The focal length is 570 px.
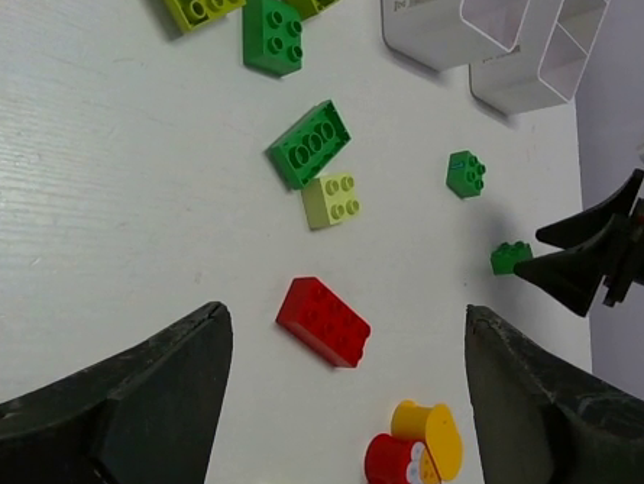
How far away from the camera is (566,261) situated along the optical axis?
1.596 ft

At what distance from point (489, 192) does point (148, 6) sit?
386mm

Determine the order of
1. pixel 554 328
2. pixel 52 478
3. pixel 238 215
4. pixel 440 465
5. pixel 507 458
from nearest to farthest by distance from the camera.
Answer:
pixel 52 478, pixel 507 458, pixel 238 215, pixel 440 465, pixel 554 328

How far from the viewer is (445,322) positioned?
0.49 m

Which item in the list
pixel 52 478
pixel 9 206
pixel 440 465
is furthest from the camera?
pixel 440 465

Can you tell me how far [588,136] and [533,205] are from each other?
27.8 cm

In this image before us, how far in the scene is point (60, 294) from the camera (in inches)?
10.27

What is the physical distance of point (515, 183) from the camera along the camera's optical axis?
2.068ft

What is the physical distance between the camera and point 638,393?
2.532 ft

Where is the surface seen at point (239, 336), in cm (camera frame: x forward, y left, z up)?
(33.0, 4.7, -5.5)

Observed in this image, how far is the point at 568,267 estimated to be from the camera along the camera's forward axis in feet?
1.61

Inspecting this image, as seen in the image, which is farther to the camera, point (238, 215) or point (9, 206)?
point (238, 215)

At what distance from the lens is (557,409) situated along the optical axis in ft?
0.25

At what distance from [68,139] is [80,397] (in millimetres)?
212

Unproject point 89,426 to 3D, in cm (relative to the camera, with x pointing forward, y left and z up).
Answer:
(7.7, 3.1, -2.4)

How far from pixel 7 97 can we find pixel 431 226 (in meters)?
0.34

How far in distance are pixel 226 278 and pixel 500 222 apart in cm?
35.9

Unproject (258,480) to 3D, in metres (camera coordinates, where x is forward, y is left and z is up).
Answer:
(0.330, 0.037, -0.138)

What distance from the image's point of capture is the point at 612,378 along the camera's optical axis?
798mm

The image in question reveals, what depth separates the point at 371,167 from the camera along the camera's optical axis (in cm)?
43.5

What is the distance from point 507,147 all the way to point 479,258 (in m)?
0.15

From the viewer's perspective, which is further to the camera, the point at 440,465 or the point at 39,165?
the point at 440,465

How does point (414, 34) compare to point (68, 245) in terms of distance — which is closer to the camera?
point (68, 245)
